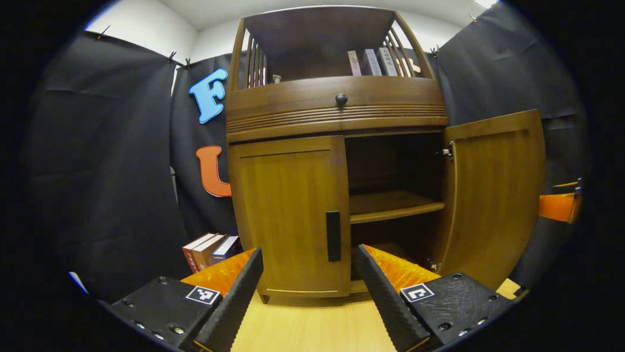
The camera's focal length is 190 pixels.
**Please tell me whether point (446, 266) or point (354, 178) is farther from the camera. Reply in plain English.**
Of point (446, 266) and point (354, 178), the more remote from the camera is point (354, 178).

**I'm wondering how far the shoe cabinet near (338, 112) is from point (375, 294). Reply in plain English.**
The straight-line distance between point (375, 294) and the shoe cabinet near (338, 112) is 0.366m.

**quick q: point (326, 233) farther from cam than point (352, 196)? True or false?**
false

